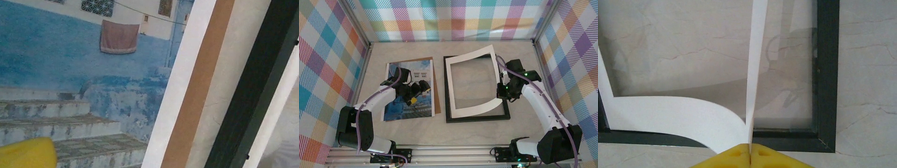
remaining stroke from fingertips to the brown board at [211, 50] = 3.9 inches
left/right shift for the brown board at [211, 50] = 1.0 inches right
